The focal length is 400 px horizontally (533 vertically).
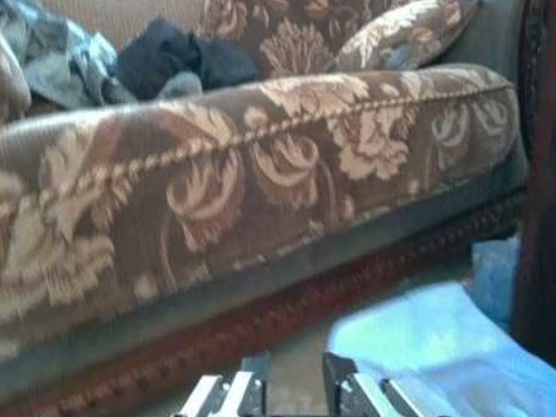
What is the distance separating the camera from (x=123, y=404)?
0.689 m

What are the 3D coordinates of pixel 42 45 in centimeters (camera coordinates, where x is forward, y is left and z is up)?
(103.7, 60.3, 31.1)

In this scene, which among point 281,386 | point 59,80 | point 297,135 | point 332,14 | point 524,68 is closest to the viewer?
point 297,135

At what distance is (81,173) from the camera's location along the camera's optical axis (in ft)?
1.844

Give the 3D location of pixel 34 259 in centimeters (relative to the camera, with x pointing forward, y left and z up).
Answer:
(52.6, 32.3, -5.1)

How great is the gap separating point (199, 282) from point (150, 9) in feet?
3.427

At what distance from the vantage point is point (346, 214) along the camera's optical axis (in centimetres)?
77.6

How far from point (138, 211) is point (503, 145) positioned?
91.4cm

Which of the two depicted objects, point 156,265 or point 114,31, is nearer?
point 156,265

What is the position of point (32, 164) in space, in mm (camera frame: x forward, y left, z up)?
(545, 334, 44)

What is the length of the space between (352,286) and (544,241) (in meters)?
0.397

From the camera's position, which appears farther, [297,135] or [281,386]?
[281,386]

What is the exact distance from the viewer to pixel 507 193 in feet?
4.030

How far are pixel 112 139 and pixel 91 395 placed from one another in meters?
0.325

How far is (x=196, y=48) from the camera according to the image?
111.5 cm

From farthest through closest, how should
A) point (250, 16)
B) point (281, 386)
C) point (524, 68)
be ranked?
point (250, 16) > point (524, 68) > point (281, 386)

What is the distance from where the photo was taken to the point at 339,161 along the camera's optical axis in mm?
764

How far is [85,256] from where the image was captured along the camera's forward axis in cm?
55.7

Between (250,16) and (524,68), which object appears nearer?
(524,68)

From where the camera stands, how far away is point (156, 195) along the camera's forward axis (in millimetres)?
606

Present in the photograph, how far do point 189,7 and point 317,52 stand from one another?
48.9 centimetres

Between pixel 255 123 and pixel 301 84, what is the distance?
0.489 feet

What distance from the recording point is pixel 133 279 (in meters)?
0.592
